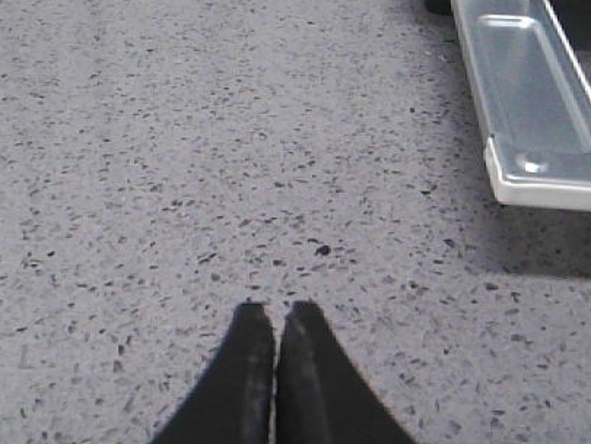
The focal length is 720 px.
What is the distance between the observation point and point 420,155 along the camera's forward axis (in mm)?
235

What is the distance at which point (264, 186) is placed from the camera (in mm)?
222

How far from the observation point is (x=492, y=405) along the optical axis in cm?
16.4

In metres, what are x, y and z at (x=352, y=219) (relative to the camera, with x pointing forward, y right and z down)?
(0.210, 0.016, -0.001)

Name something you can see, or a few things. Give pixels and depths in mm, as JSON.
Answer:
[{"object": "open door", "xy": [540, 107], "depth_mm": 185}]

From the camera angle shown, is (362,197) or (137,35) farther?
(137,35)

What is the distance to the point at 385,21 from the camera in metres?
0.31

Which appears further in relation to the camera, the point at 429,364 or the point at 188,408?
the point at 429,364

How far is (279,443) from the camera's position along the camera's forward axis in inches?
4.05

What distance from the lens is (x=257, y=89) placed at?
0.871 ft

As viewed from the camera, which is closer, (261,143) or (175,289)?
(175,289)

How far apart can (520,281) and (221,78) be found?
137 millimetres

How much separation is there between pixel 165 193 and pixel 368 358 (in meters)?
0.08

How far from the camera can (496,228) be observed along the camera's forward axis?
8.19 inches

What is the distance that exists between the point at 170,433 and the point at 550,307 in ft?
0.43

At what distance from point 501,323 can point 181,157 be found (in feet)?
0.36

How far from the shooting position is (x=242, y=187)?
0.22 meters

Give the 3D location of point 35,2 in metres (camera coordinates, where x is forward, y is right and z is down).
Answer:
(0.321, -0.119, -0.101)
